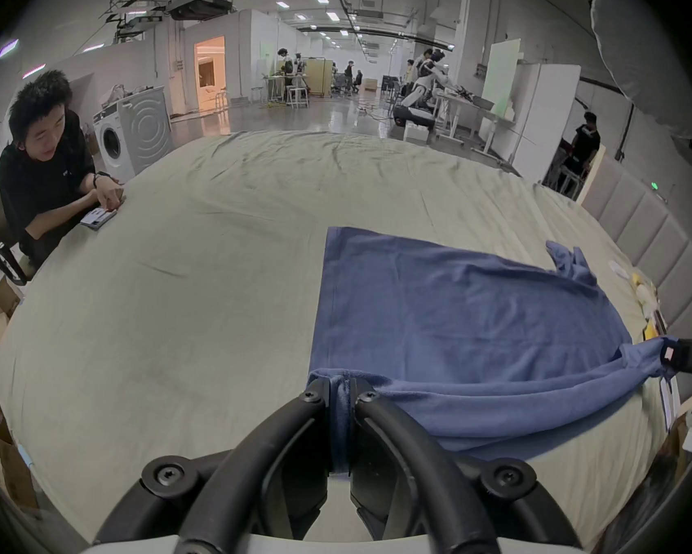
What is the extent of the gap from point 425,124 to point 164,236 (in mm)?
3973

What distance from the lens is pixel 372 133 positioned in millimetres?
2856

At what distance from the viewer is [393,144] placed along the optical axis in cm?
74.0

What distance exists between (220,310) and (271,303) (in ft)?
0.198

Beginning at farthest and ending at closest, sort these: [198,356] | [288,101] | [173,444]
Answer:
[288,101] → [198,356] → [173,444]

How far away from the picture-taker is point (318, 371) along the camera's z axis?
194 mm

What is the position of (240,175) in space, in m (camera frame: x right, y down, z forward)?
(-0.242, -0.236, 0.469)

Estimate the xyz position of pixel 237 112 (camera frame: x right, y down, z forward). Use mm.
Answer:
(-2359, -3651, 3920)

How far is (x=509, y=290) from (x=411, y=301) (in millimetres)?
175

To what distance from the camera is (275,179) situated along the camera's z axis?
0.459 metres

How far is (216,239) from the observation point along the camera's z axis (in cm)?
31.2

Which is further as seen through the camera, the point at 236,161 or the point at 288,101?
the point at 288,101

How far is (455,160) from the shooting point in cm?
72.2

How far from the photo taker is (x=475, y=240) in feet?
1.233

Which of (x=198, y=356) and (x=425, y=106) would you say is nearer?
(x=198, y=356)

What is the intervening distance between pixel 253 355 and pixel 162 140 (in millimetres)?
2555

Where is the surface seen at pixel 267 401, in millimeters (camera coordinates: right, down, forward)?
(-69, 109, 178)

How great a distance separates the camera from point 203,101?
436.7 cm

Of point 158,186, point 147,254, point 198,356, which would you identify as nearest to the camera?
point 198,356

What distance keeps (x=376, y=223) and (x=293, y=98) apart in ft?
18.296

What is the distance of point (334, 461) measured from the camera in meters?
0.082

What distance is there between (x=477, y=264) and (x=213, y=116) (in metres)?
5.944
